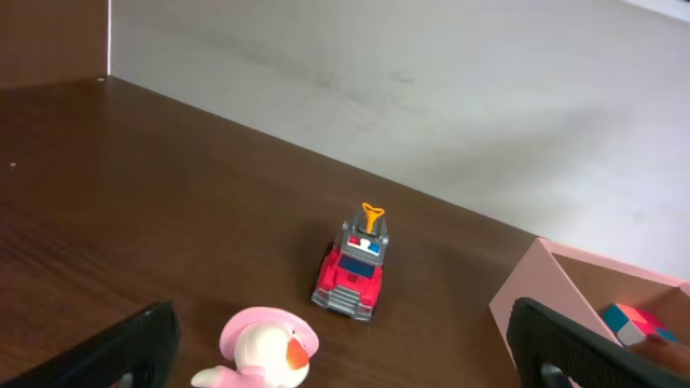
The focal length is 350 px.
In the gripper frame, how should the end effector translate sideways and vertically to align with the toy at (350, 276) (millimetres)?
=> 5 right, 130 down
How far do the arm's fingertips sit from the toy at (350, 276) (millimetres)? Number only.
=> 220
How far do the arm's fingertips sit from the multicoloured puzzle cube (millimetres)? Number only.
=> 417
